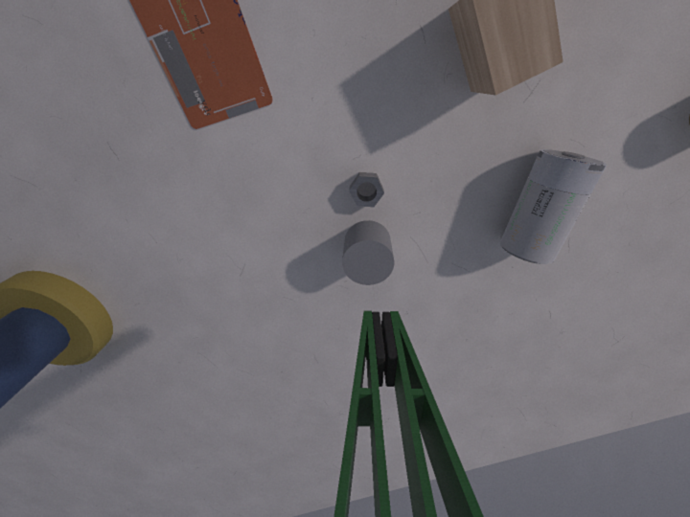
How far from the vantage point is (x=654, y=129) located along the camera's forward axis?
181 mm

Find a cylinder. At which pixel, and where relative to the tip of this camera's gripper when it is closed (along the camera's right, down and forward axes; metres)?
(367,253), offset (0.003, -0.025, 0.094)

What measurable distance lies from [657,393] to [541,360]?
0.395 feet

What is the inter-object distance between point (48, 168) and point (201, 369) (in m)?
0.200

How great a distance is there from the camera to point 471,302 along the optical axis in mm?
248

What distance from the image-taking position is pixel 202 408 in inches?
13.16

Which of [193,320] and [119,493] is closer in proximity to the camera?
[193,320]

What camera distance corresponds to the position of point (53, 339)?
24.5 centimetres

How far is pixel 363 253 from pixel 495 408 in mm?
235

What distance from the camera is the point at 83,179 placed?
213mm

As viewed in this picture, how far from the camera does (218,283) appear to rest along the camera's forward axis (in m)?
0.251

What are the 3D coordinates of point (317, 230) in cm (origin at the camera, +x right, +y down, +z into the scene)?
(-1.9, -2.0, 22.3)

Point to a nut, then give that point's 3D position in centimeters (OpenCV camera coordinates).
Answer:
(366, 199), at (1.4, -3.8, 20.4)

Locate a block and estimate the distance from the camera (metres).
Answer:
(505,41), 0.133 metres

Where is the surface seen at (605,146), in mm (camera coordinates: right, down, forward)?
(154, -66, 187)

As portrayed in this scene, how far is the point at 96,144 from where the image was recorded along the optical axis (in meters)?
0.201

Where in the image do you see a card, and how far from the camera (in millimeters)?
(205, 56), 173 millimeters

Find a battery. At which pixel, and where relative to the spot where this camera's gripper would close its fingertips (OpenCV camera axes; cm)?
(550,205), offset (10.3, -5.1, 7.3)

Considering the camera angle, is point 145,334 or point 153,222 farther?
point 145,334

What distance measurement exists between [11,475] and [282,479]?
0.378 meters

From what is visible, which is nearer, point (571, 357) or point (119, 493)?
point (571, 357)

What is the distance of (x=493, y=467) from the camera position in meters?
2.053
